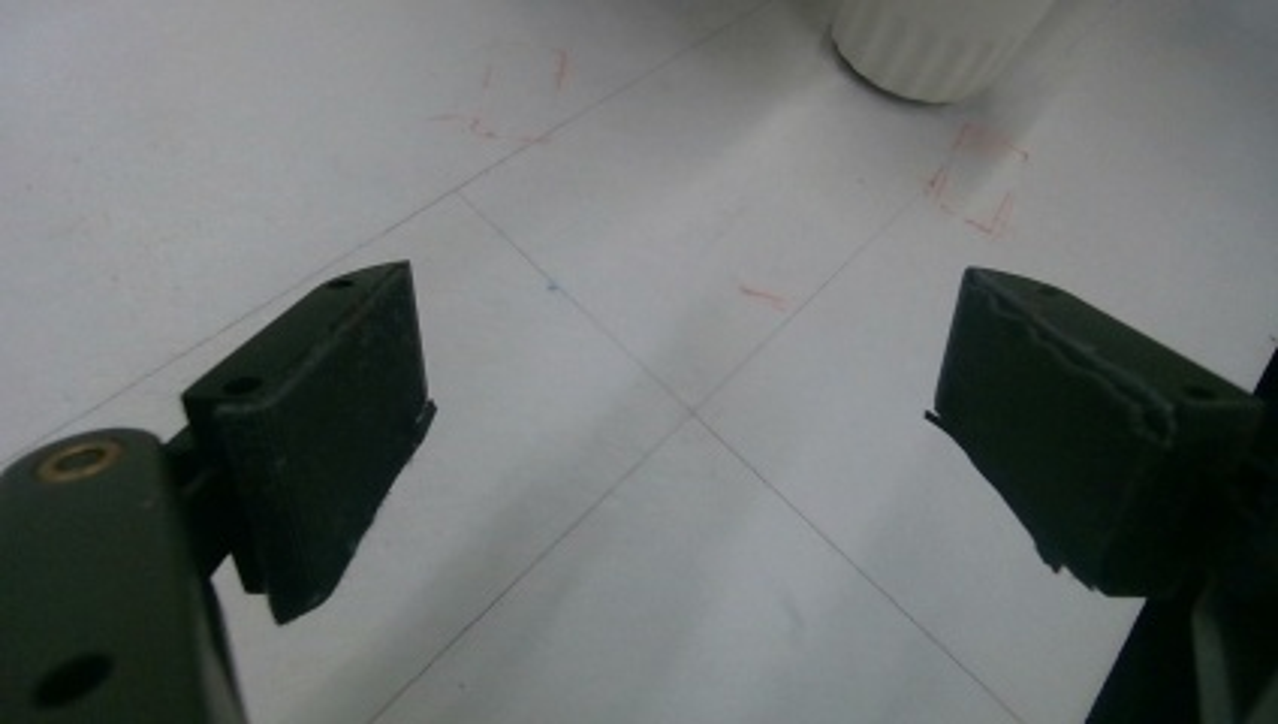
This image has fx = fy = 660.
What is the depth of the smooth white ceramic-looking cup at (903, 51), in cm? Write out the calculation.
Physical span ≈ 5.4 cm
Opposite edges: (839, 51), (1014, 51)
Apparent span = 1014 − 839 = 175 px
Depth = focal length × physical span ÷ apparent span = 660 × 5.4 ÷ 175 = 20.4 cm
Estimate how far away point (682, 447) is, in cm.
15.8
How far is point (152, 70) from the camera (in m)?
0.191
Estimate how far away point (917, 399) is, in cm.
17.3
